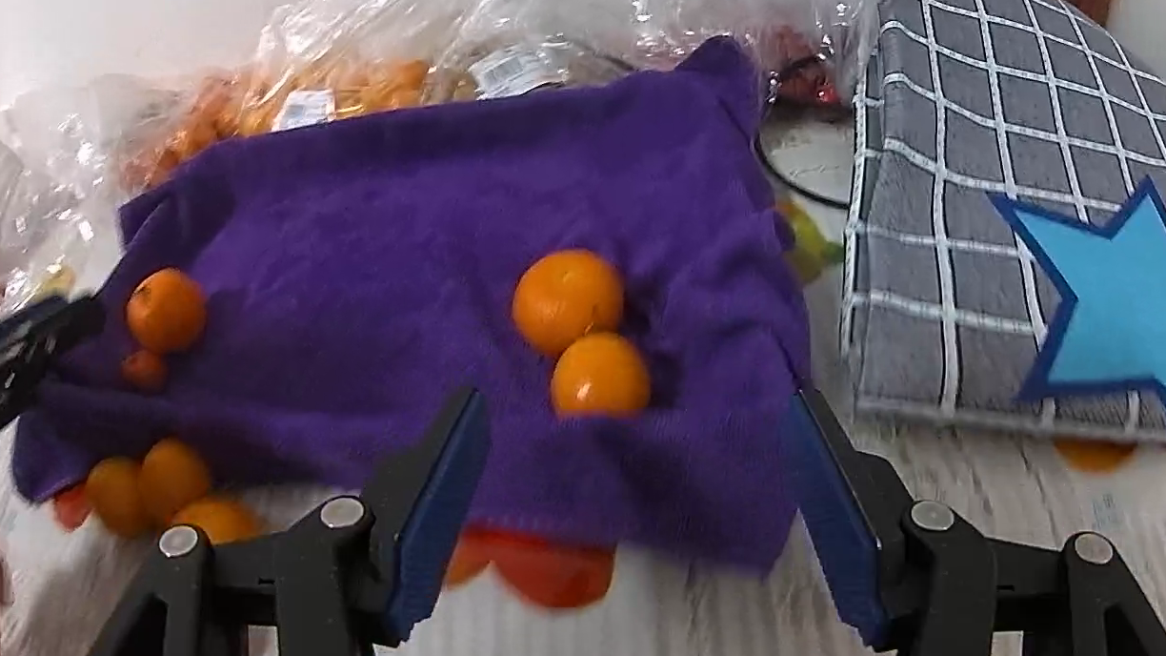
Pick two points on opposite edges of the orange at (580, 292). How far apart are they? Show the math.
Real size ≈ 4.2 cm
Opposite edges: (515, 322), (618, 275)
Apparent size = sqrt((618 - 515)^2 + (322 - 275)^2) = 113 px
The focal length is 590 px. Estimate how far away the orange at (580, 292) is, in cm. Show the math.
Distance = focal length * real size / apparent size = 590 * 4.2 / 113 = 21.9 cm
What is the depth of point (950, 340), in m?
0.182
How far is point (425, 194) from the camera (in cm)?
30.6
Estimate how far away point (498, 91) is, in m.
0.336
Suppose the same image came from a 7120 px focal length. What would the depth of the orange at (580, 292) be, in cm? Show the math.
Distance = focal length * real size / apparent size = 7120 * 4.2 / 113 = 264.6 cm
